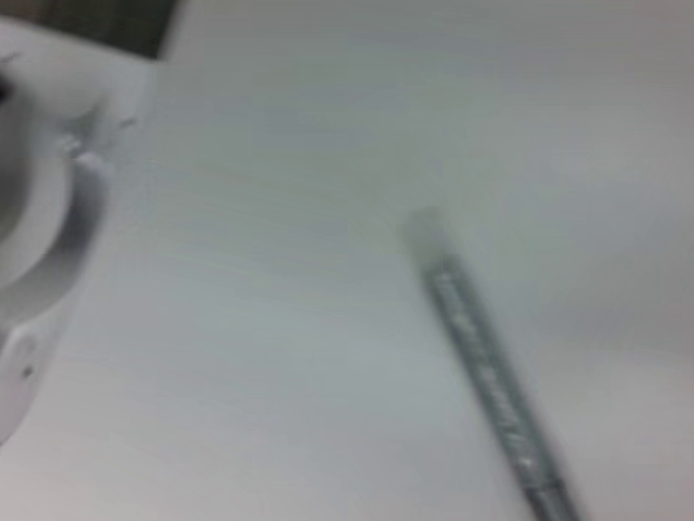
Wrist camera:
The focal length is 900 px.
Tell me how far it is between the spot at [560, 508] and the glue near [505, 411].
3.4 cm
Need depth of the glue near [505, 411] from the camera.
29.7 cm
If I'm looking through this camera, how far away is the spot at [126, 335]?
32.3 cm
